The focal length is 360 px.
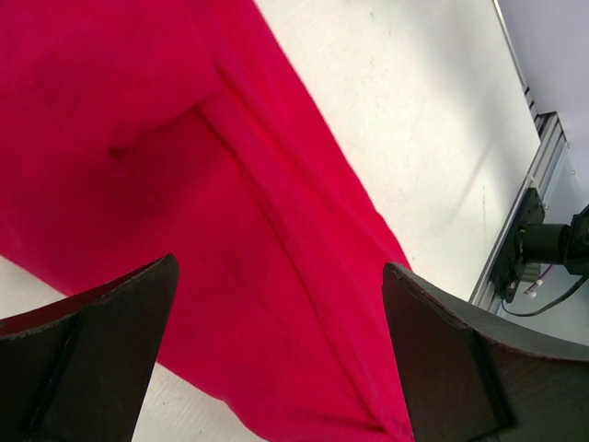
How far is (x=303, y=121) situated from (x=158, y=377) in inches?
9.01

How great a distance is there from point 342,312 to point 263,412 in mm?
109

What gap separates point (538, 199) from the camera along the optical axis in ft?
2.01

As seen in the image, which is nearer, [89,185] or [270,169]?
[89,185]

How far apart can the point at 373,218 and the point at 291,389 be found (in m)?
0.18

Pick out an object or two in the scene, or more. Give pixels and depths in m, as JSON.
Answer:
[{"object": "shirt", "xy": [184, 139], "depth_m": 0.249}]

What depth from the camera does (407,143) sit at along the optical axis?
1.350ft

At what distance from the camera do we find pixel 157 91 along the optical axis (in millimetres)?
234

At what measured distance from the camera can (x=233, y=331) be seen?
0.889 ft

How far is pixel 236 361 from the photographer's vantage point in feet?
0.90

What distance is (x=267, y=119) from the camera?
0.935ft

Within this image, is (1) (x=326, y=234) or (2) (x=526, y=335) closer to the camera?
(2) (x=526, y=335)

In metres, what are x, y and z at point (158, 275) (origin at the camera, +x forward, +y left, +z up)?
(0.129, 0.048, -0.019)

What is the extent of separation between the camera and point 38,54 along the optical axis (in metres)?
0.20

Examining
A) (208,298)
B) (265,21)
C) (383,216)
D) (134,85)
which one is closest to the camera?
(134,85)

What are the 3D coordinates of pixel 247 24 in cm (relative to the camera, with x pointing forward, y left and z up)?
(27.7, 3.6, 15.4)

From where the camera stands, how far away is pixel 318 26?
332mm

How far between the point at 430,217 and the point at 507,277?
21.4 cm
